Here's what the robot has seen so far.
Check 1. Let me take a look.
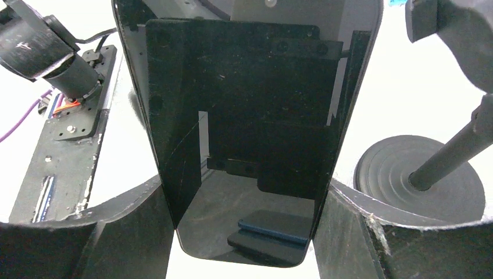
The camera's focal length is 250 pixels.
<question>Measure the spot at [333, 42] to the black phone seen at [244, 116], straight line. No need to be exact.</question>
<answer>4 centimetres</answer>
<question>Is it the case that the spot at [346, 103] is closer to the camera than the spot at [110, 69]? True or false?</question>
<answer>true</answer>
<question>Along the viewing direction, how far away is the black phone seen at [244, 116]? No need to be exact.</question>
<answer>9 centimetres</answer>
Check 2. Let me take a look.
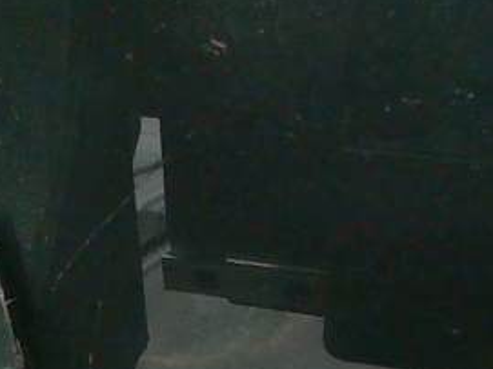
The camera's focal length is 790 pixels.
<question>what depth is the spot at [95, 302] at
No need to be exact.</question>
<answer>10 centimetres</answer>
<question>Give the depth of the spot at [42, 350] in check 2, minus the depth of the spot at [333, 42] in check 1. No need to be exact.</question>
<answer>4 centimetres</answer>
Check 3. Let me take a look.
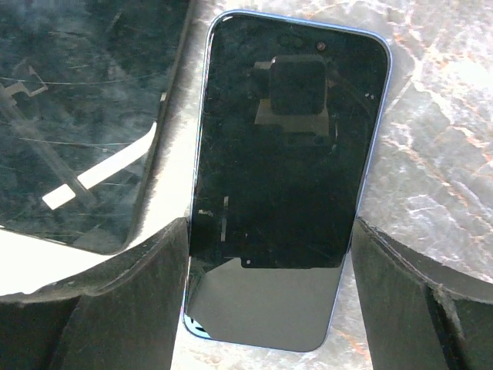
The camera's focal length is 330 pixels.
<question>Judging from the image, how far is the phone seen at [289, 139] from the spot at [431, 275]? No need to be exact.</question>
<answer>8 centimetres</answer>
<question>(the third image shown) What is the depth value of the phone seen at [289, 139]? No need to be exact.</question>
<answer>14 centimetres</answer>
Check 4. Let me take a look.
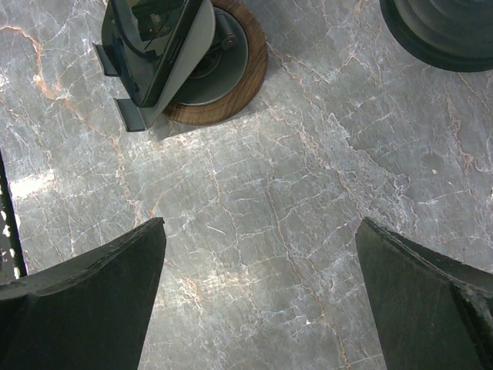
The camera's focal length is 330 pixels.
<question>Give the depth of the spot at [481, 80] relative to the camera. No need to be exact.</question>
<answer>21 centimetres</answer>
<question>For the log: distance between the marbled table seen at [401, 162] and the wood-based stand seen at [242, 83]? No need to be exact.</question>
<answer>12 centimetres</answer>
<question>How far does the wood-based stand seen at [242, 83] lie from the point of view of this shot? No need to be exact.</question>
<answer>22 centimetres</answer>
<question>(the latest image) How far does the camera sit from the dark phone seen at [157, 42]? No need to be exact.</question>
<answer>19 centimetres</answer>
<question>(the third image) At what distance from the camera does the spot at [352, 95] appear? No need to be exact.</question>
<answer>13 centimetres</answer>
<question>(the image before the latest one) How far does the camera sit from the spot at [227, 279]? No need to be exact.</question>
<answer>16 centimetres</answer>
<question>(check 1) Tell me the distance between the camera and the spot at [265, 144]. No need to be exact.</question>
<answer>9 centimetres</answer>
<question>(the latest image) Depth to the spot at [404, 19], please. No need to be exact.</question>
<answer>20 centimetres</answer>
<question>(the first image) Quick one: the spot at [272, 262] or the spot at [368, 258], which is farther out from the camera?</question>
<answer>the spot at [272, 262]</answer>
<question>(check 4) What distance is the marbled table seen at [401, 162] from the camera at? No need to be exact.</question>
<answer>21 centimetres</answer>
